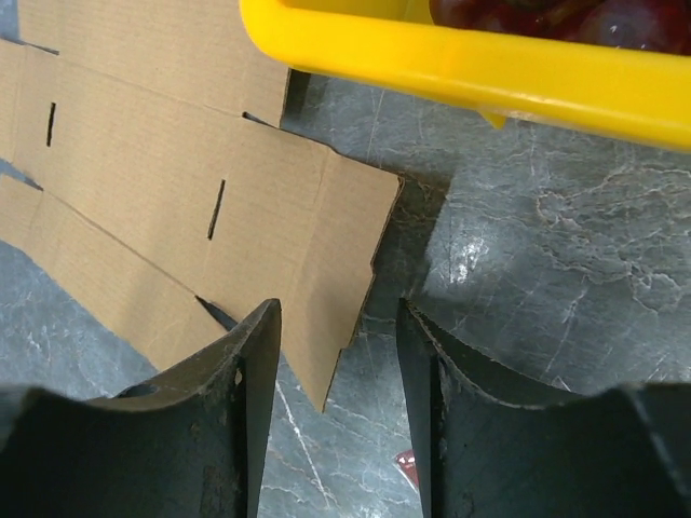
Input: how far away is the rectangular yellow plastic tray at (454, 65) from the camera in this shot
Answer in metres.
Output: 0.08 m
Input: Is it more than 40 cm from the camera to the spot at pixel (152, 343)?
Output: no
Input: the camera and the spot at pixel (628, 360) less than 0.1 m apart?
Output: no
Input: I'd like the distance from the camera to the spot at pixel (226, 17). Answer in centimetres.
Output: 19 cm
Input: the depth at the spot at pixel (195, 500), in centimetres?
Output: 7 cm
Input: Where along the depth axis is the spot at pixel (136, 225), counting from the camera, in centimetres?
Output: 24 cm
